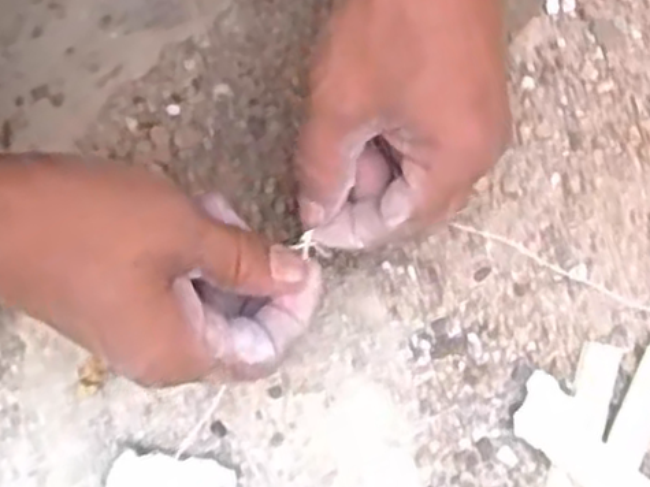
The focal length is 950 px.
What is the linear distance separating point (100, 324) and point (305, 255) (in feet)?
0.273

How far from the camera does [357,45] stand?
324 millimetres

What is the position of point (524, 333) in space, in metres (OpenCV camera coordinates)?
(0.089, 0.040, 0.419)

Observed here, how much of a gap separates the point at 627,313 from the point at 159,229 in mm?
211

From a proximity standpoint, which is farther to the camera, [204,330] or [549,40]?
[549,40]

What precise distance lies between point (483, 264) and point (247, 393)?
11.6 centimetres

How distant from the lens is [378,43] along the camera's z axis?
32.2 cm

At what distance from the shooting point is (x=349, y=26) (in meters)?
0.323

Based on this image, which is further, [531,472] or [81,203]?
[531,472]

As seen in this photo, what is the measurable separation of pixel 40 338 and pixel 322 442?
0.135 m

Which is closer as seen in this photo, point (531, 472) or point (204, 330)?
point (204, 330)

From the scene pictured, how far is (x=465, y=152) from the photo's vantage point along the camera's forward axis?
328mm

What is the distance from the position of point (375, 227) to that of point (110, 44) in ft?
0.561

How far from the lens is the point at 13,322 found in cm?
45.5

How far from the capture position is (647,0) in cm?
45.3

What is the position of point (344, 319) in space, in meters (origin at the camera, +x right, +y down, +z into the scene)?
(0.010, 0.032, 0.423)

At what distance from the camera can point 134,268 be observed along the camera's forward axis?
325 mm

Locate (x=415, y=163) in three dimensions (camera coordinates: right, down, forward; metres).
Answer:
(0.032, -0.028, 0.333)

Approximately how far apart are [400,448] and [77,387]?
0.464 ft

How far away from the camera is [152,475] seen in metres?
0.411

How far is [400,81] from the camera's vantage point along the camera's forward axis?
1.060 feet
